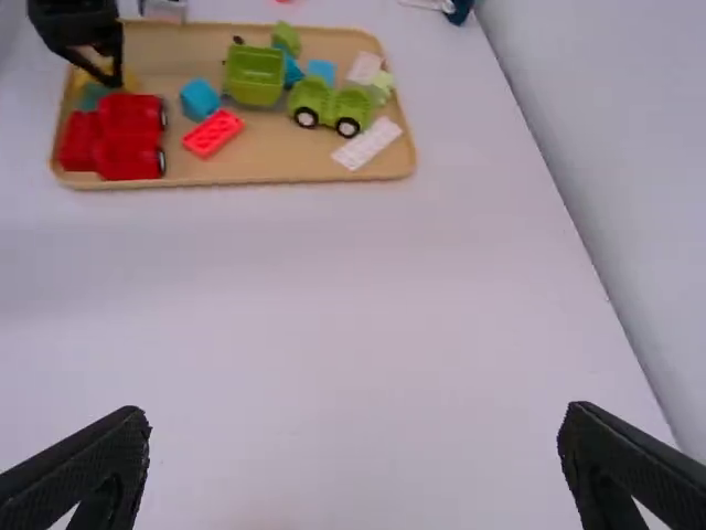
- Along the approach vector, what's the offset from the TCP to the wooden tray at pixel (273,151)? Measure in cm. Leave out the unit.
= 41.5
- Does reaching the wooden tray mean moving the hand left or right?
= left
